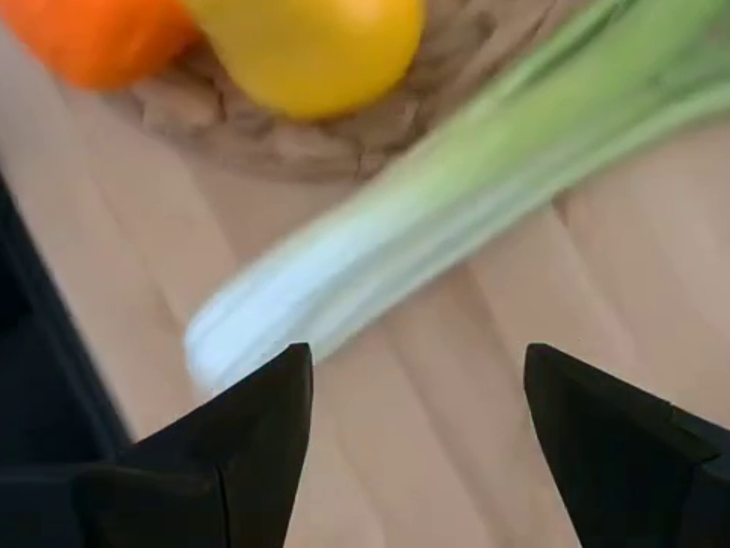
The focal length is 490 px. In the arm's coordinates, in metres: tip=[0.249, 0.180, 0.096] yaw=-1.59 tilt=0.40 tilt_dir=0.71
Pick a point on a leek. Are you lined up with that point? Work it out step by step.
Leek: pixel (651, 66)
Going straight down, the gripper lands at: (473, 302)
Gap right in the picture ~ 0.061 m
Gap up in the picture ~ 0.084 m
Picture right, in the arm's axes = (cos(yaw), sin(yaw)) = (cos(-1.59), sin(-1.59)) = (-0.019, -1.000)
Picture up, in the arm's axes = (-sin(yaw), cos(yaw)) = (1.000, -0.019)
Move = gap right * picture right + gap up * picture up = 0.061 * (-0.019, -1.000) + 0.084 * (1.000, -0.019) = (0.083, -0.063) m
Goal = tip + move = (0.249, 0.180) + (0.083, -0.063) = (0.332, 0.117) m
Distance to move = sqrt(0.083**2 + (-0.063)**2) = 0.104 m
Lined up (within 0.02 m)? 0.104 >= 0.02, so no
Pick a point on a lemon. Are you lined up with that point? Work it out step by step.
Lemon: pixel (314, 54)
Going straight down, the gripper lands at: (473, 302)
Gap right in the picture ~ -0.048 m
Gap up in the picture ~ 0.088 m
Picture right, in the arm's axes = (cos(yaw), sin(yaw)) = (cos(-1.59), sin(-1.59)) = (-0.019, -1.000)
Picture up, in the arm's axes = (-sin(yaw), cos(yaw)) = (1.000, -0.019)
Move = gap right * picture right + gap up * picture up = -0.048 * (-0.019, -1.000) + 0.088 * (1.000, -0.019) = (0.089, 0.046) m
Goal = tip + move = (0.249, 0.180) + (0.089, 0.046) = (0.338, 0.226) m
Distance to move = sqrt(0.089**2 + 0.046**2) = 0.100 m
Lined up (within 0.02 m)? 0.100 >= 0.02, so no
